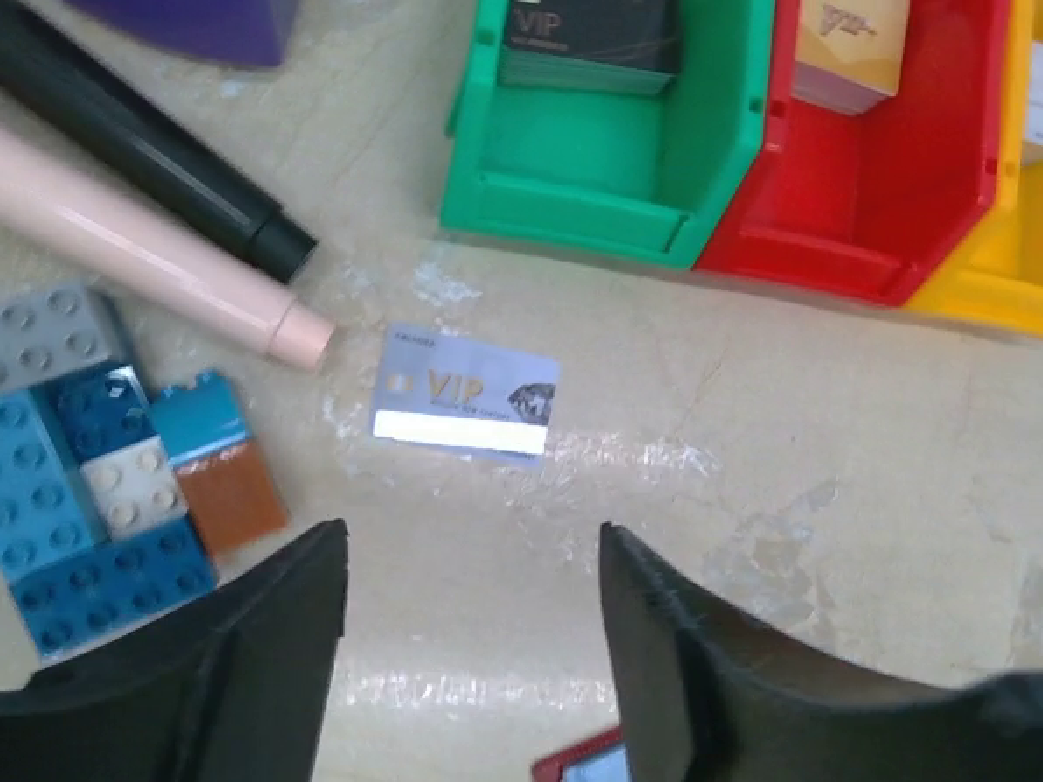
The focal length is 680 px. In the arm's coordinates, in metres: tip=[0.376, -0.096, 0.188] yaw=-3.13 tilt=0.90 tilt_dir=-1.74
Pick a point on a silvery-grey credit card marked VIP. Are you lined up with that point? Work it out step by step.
Silvery-grey credit card marked VIP: at (455, 392)
Spot straight below the gripper: (401, 488)
Error right in the picture ≈ 0.025 m
Error up in the picture ≈ 0.046 m
Picture right, in the arm's axes = (cos(yaw), sin(yaw)) = (cos(-3.13), sin(-3.13)) = (-1.000, -0.012)
Picture up, in the arm's axes = (-sin(yaw), cos(yaw)) = (0.012, -1.000)
Move = error right * picture right + error up * picture up = 0.025 * (-1.000, -0.012) + 0.046 * (0.012, -1.000) = (-0.024, -0.046) m
Target = tip + move = (0.376, -0.096) + (-0.024, -0.046) = (0.352, -0.142) m
Length of the move = sqrt((-0.024)^2 + (-0.046)^2) = 0.052 m
Lined up (within 0.02 m)? 0.052 >= 0.02, so no
